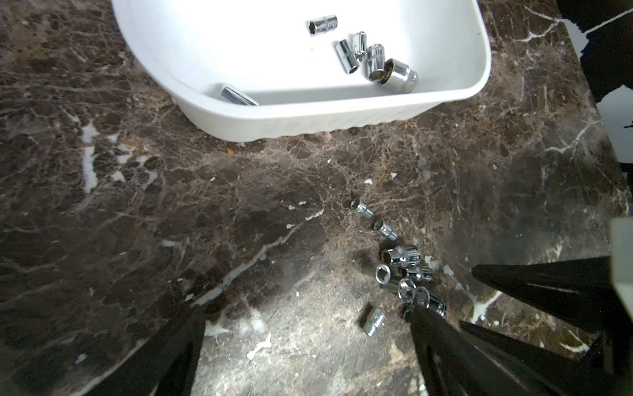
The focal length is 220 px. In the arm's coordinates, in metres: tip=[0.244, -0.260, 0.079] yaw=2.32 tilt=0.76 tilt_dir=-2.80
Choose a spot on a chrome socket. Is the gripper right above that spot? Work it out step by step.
Chrome socket: pixel (383, 227)
Spot straight below the gripper: (279, 290)
Offset right in the picture ~ 0.083 m
Offset up in the picture ~ 0.041 m
Picture right, in the arm's axes = (cos(yaw), sin(yaw)) = (cos(2.32), sin(2.32)) = (-0.681, 0.732)
Picture up, in the arm's axes = (-sin(yaw), cos(yaw)) = (-0.732, -0.681)
Move = offset right * picture right + offset up * picture up = 0.083 * (-0.681, 0.732) + 0.041 * (-0.732, -0.681) = (-0.087, 0.033) m
Target = tip + move = (0.244, -0.260) + (-0.087, 0.033) = (0.157, -0.227) m
Length of the move = sqrt((-0.087)**2 + 0.033**2) = 0.093 m
Lined up (within 0.02 m)? 0.093 >= 0.02, so no
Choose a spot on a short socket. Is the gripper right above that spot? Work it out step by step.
Short socket: pixel (326, 23)
Spot straight below the gripper: (279, 290)
Offset right in the picture ~ 0.034 m
Offset up in the picture ~ 0.204 m
Picture right, in the arm's axes = (cos(yaw), sin(yaw)) = (cos(2.32), sin(2.32)) = (-0.681, 0.732)
Picture up, in the arm's axes = (-sin(yaw), cos(yaw)) = (-0.732, -0.681)
Move = offset right * picture right + offset up * picture up = 0.034 * (-0.681, 0.732) + 0.204 * (-0.732, -0.681) = (-0.172, -0.114) m
Target = tip + move = (0.244, -0.260) + (-0.172, -0.114) = (0.072, -0.374) m
Length of the move = sqrt((-0.172)**2 + (-0.114)**2) = 0.206 m
Lined up (within 0.02 m)? 0.206 >= 0.02, so no
